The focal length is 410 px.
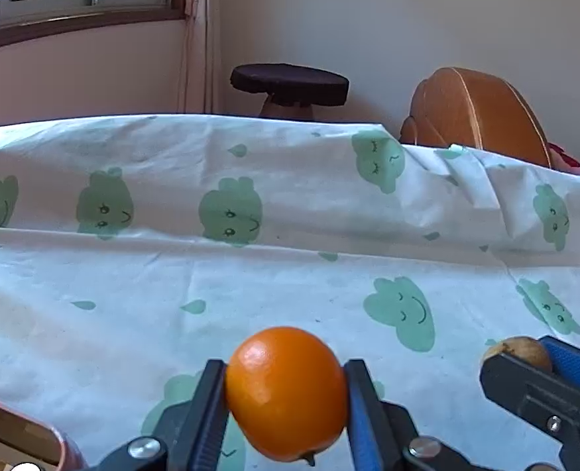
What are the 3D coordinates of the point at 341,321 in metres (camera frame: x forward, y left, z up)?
(0.222, -0.029, -0.048)

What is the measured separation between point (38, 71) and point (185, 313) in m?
1.357

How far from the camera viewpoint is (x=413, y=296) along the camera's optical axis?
251 mm

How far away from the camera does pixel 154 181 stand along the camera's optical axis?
272 millimetres

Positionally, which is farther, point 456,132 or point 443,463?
point 456,132

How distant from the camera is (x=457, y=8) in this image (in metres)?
1.904

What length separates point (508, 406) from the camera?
11.5 cm

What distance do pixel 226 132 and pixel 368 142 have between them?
11.3 cm

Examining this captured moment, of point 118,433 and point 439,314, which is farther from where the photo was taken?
point 439,314

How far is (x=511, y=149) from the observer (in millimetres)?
1060

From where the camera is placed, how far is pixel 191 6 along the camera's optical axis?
1.898 meters

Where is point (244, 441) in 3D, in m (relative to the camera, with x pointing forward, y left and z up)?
(0.149, 0.019, -0.084)

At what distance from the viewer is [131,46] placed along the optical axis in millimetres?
1599

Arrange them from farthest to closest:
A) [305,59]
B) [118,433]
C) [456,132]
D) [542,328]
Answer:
[305,59], [456,132], [542,328], [118,433]

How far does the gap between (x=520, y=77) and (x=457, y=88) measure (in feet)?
3.715

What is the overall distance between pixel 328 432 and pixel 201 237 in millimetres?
196

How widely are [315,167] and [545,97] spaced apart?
7.945ft

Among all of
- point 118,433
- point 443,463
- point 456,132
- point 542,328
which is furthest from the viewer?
point 456,132

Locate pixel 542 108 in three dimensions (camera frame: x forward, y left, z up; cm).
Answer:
(203.7, -152.9, 80.6)

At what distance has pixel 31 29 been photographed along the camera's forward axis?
1.011m

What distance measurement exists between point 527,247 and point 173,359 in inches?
11.54

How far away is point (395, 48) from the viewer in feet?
6.919

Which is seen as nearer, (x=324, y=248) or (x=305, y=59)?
(x=324, y=248)
